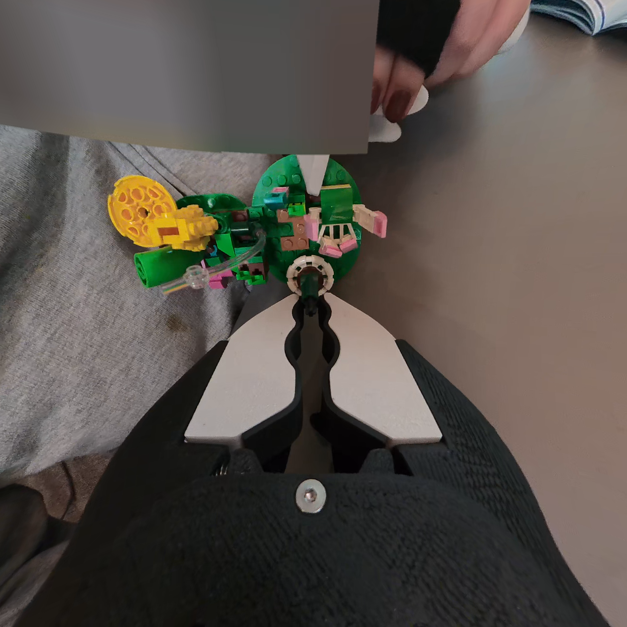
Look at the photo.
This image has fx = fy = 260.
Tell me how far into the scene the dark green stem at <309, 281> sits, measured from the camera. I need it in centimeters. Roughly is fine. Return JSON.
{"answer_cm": 13}
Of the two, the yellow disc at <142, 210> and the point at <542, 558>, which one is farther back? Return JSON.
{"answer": "yellow disc at <142, 210>"}
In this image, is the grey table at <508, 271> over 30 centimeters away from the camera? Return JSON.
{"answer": false}
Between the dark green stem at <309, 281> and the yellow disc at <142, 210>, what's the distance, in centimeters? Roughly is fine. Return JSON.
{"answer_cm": 8}
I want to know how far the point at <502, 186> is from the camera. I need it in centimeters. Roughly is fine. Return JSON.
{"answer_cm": 16}
